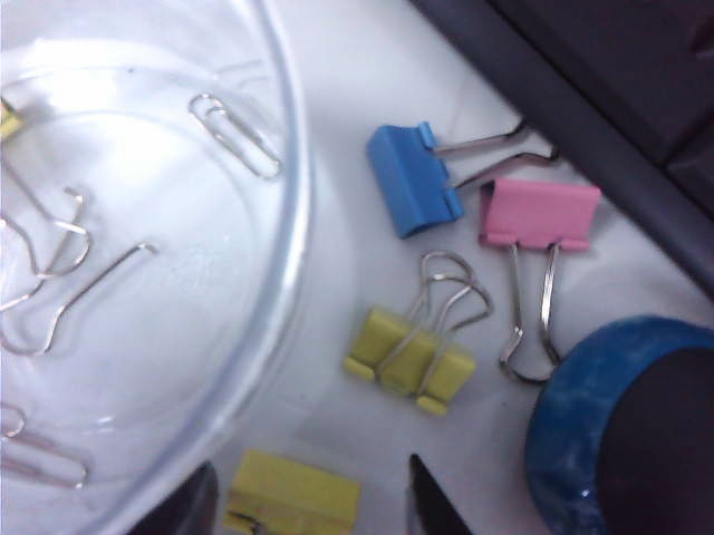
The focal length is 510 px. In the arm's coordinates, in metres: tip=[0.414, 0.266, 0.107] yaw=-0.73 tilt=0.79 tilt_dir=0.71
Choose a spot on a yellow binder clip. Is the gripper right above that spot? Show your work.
Yellow binder clip: pixel (292, 493)
Spot straight below the gripper: (313, 450)
Error right in the image ≈ -0.005 m
Error up in the image ≈ -0.007 m
Image right, in the arm's axes = (cos(yaw), sin(yaw)) = (cos(-0.73), sin(-0.73)) = (0.745, -0.667)
Image up, in the arm's axes = (-sin(yaw), cos(yaw)) = (0.667, 0.745)
Move = error right · image right + error up · image up = -0.005 · (0.745, -0.667) + (-0.007) · (0.667, 0.745) = (-0.008, -0.002) m
Goal = tip + move = (0.414, 0.266) + (-0.008, -0.002) = (0.406, 0.264) m
Length of the move = √((-0.008)² + (-0.002)²) = 0.008 m
Lined up (within 0.02 m)? 0.008 < 0.02, so yes
